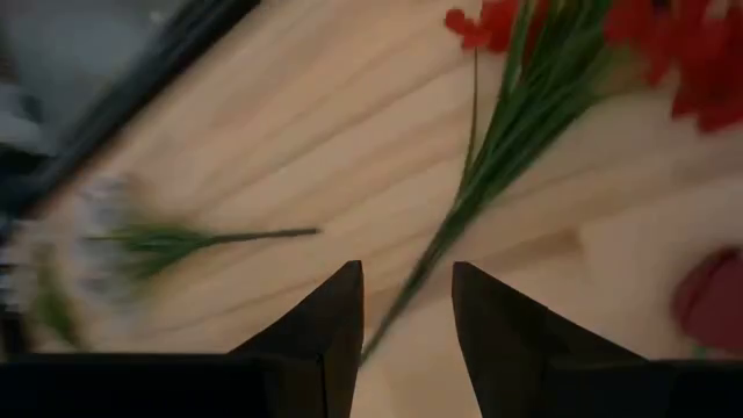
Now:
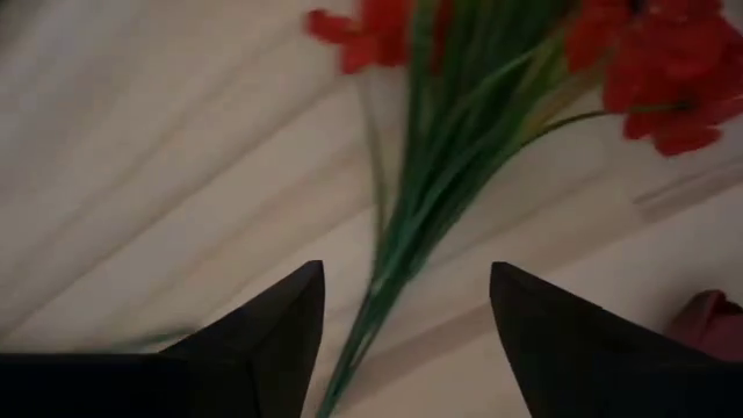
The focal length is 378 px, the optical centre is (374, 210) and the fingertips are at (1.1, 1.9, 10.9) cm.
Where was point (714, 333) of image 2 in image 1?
[708, 295]
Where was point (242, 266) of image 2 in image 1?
[361, 187]
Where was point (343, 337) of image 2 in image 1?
[420, 250]
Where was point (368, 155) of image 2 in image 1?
[471, 113]
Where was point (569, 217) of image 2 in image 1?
[614, 178]
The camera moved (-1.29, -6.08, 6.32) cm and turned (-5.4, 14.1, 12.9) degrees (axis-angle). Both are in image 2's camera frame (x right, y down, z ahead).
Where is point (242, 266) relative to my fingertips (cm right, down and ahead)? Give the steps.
In image 1: (361, 187)
Lens distortion: small
With the camera's turn undone = (361, 187) rotated by (5.4, -14.1, -12.9) degrees = (256, 164)
Parallax in y = 164 - 266 = -102 px
Pixels from centre = 164 - 210 = -46 px
Depth = (focal length * move down - pixels from centre * move ahead) / parallax = (378 * (-6.08) - (-46) * 6.32) / (-102) = (-2298.24 - (-290.72)) / (-102) = -2007.52 / (-102) = 19.7 cm
Right of the camera = (x - centre x) * depth / focal length = (242 - 374) * 19.7 / 378 = -6.9 cm
Down from the camera = (y - centre y) * depth / focal length = (266 - 210) * 19.7 / 378 = 2.9 cm
From the fingertips = (right, down, depth) - fingertips = (-6.9, 2.9, 19.7) - (1.1, 1.9, 10.9) = (-8.0, 1.0, 8.8) cm
Would closing now pinch that exact spot? no
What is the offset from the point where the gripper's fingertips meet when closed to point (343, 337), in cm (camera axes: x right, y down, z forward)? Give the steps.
In image 1: (420, 250)
Lens distortion: small
With the camera's turn undone = (420, 250) rotated by (5.4, -14.1, -12.9) degrees = (331, 214)
Parallax in y = 214 - 337 = -123 px
Pixels from centre = 214 - 210 = 4 px
Depth = (focal length * move down - pixels from centre * move ahead) / parallax = (378 * (-6.08) - 4 * 6.32) / (-123) = (-2298.24 - 25.28) / (-123) = -2323.52 / (-123) = 18.9 cm
Right of the camera = (x - centre x) * depth / focal length = (343 - 374) * 18.9 / 378 = -1.6 cm
Down from the camera = (y - centre y) * depth / focal length = (337 - 210) * 18.9 / 378 = 6.3 cm
From the fingertips = (right, down, depth) - fingertips = (-1.6, 6.3, 18.9) - (1.1, 1.9, 10.9) = (-2.7, 4.4, 8.0) cm
Would closing now pinch that exact spot? no
